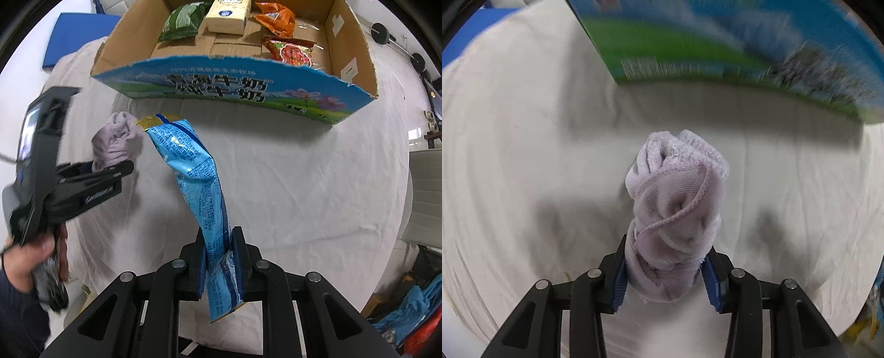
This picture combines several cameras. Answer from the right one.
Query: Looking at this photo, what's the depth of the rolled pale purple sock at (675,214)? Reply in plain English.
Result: The rolled pale purple sock at (675,214) lies at roughly 7.7 centimeters from the camera.
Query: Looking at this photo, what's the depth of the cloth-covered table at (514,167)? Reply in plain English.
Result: The cloth-covered table at (514,167) lies at roughly 10.9 centimeters from the camera.
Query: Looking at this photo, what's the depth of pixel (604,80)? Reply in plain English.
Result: Pixel (604,80) lies at roughly 10.7 centimeters from the camera.
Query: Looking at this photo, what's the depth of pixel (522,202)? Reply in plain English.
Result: Pixel (522,202) lies at roughly 11.0 centimeters from the camera.
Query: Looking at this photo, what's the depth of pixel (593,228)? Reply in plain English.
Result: Pixel (593,228) lies at roughly 11.0 centimeters from the camera.
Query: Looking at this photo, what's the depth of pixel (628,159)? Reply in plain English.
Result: Pixel (628,159) lies at roughly 10.8 centimeters from the camera.
